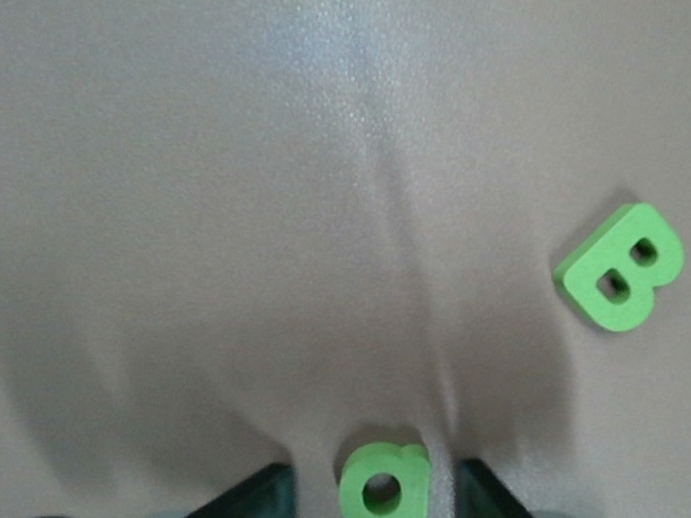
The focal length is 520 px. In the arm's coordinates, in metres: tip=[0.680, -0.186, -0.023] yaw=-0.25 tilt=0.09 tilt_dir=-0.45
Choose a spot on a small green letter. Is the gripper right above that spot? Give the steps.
Small green letter: pixel (398, 517)
Going straight down, the gripper lands at: (377, 488)
Error right in the image ≈ 0.005 m
Error up in the image ≈ 0.003 m
Image right, in the arm's axes = (cos(yaw), sin(yaw)) = (cos(-0.25), sin(-0.25)) = (0.969, -0.247)
Image up, in the arm's axes = (-sin(yaw), cos(yaw)) = (0.247, 0.969)
Move = error right × image right + error up × image up = 0.005 × (0.969, -0.247) + 0.003 × (0.247, 0.969) = (0.006, 0.002) m
Goal = tip + move = (0.680, -0.186) + (0.006, 0.002) = (0.686, -0.184) m
Length of the move = √(0.006² + 0.002²) = 0.006 m
Lined up (within 0.02 m)? 0.006 < 0.02, so yes
